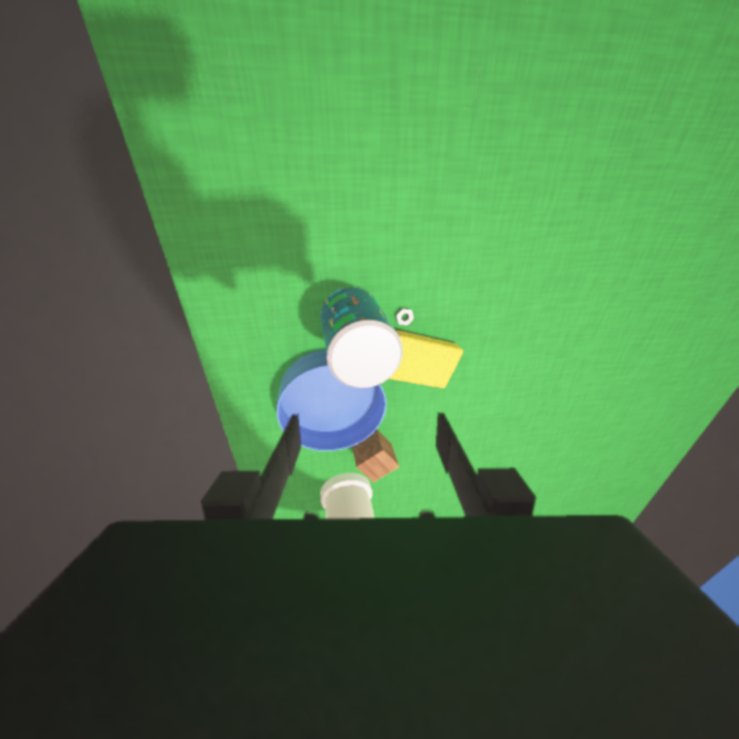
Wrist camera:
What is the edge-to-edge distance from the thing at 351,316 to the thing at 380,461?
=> 16 cm
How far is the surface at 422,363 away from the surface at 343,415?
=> 14 cm
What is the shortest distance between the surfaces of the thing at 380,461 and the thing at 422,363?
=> 11 cm
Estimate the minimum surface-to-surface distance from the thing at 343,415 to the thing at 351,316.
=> 1 cm
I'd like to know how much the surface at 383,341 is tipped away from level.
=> 0 deg
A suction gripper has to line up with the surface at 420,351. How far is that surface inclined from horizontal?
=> 0 deg
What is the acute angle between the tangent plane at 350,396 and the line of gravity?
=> 90 deg
